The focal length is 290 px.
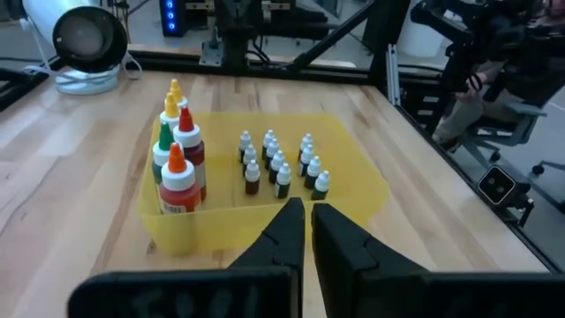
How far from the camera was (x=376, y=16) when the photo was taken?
2.243 feet

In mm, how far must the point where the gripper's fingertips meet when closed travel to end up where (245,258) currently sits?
52

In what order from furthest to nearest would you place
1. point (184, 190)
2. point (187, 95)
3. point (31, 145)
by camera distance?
point (187, 95) > point (31, 145) > point (184, 190)

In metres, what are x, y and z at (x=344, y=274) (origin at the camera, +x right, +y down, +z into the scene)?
(0.014, 0.027, 0.067)

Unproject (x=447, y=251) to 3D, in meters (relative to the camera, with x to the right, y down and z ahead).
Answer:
(0.191, 0.105, 0.334)

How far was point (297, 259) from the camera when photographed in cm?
6.2

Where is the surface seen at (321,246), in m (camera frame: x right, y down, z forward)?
(0.011, 0.026, 0.086)

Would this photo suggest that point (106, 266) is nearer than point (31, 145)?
Yes

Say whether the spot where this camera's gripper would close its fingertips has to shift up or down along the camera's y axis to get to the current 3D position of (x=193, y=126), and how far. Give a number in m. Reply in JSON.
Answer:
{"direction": "up", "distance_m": 0.056}

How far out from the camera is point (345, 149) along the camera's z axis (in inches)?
15.69

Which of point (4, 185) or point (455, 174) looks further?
point (455, 174)

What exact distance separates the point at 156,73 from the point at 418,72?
2.162ft

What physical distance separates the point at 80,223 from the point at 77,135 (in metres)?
0.174

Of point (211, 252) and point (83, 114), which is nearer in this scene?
point (211, 252)

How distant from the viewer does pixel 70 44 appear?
470mm

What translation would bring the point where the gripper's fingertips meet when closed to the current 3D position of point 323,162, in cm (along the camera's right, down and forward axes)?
(4.9, -1.7, 33.0)

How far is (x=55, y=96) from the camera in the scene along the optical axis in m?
0.484

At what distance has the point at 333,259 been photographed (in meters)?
0.075

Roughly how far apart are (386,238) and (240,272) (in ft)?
1.097

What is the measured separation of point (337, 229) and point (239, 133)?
1.161 ft

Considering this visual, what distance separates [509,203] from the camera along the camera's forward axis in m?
0.385

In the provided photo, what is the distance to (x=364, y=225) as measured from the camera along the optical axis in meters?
0.347

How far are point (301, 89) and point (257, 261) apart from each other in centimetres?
61.8

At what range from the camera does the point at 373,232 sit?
0.340 m

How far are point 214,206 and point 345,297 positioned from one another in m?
0.289

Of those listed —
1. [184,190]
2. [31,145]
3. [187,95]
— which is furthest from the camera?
[187,95]

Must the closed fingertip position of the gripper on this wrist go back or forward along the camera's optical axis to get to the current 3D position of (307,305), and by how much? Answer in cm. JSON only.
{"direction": "forward", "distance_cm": 15.1}
